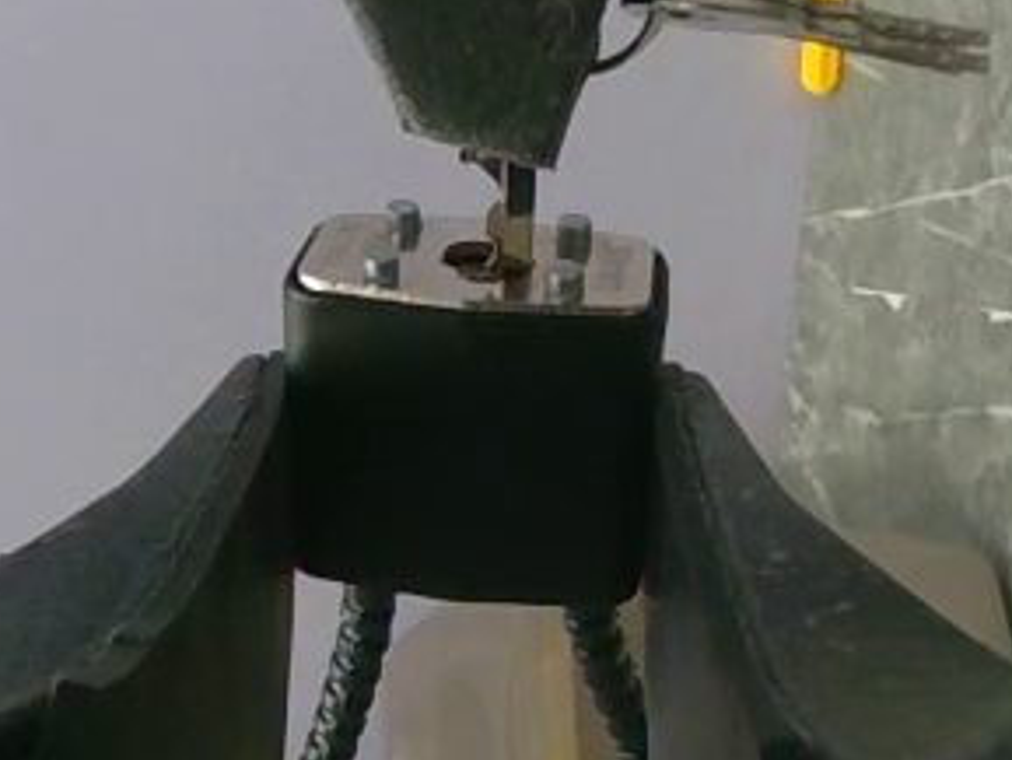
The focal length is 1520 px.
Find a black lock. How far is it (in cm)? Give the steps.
Pixel: (470, 358)
Edge pixels: (458, 596), (482, 226)
Size in the image = √((482 - 458)² + (596 - 226)²) = 371 px
Real size ≈ 3.3 cm
Depth = focal length × real size / size in the image = 1520 × 3.3 / 371 = 13.5 cm
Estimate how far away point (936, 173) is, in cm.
69.5
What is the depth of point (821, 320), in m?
0.771
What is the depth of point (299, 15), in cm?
69.7
